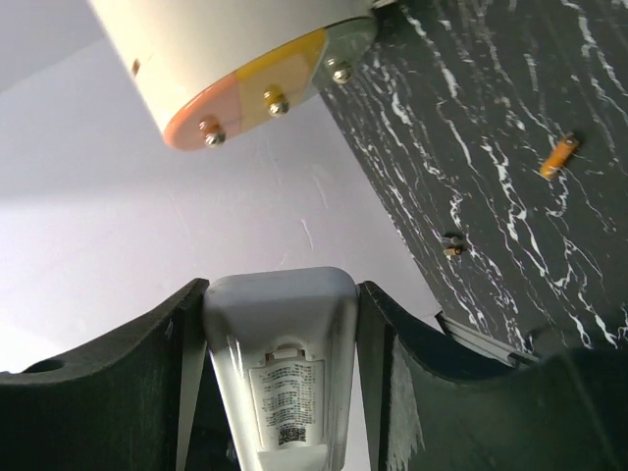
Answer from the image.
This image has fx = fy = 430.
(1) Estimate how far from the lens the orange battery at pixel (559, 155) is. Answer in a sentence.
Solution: It's 307 mm away.
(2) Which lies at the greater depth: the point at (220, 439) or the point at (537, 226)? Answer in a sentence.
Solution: The point at (537, 226) is further.
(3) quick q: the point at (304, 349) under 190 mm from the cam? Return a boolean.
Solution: True
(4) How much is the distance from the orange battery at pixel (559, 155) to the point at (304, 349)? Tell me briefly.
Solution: ~264 mm
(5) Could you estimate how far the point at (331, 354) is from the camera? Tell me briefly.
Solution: Estimated at 140 mm.
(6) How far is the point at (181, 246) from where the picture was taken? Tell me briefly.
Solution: Maybe 756 mm.
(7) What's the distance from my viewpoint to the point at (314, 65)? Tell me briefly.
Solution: Roughly 398 mm.
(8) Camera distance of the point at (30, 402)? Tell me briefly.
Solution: Approximately 49 mm.
